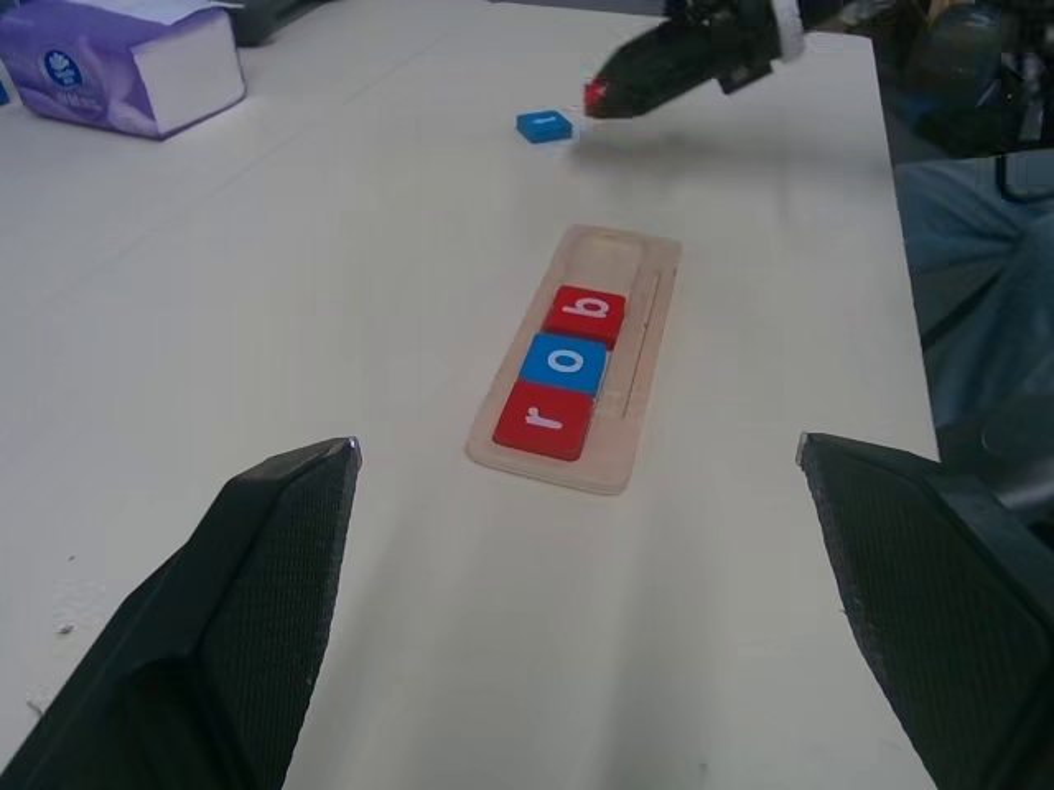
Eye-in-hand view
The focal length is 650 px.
[INFO] camera-to-blue block @ 568,362 distance: 23.2 cm
[INFO] object width the red block @ 544,420: 2.8 cm
[INFO] the blue block @ 568,362 aperture needed: 2.8 cm
[INFO] depth of the red block @ 544,420: 21.2 cm
